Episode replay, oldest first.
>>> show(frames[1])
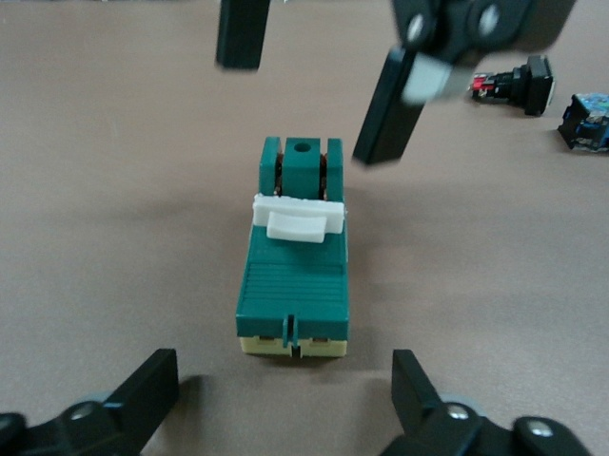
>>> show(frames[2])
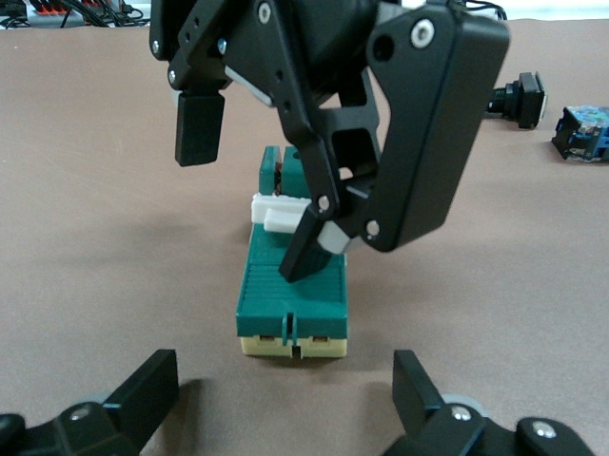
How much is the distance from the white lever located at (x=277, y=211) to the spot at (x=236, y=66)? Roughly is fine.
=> approximately 6cm
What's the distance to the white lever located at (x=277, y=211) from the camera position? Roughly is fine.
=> approximately 16cm
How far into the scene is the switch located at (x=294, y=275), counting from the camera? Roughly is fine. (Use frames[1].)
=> approximately 15cm
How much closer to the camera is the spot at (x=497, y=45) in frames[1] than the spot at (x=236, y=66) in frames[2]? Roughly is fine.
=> 3cm
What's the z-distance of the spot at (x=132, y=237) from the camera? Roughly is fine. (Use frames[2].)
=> approximately 22cm
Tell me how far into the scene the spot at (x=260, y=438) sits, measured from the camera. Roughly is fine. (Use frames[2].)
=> approximately 13cm
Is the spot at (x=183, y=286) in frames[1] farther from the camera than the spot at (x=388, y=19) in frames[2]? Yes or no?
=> yes
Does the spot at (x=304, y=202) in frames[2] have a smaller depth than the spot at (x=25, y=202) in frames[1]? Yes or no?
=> yes
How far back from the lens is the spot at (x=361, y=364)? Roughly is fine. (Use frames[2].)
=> approximately 16cm
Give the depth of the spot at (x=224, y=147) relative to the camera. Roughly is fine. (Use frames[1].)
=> approximately 28cm
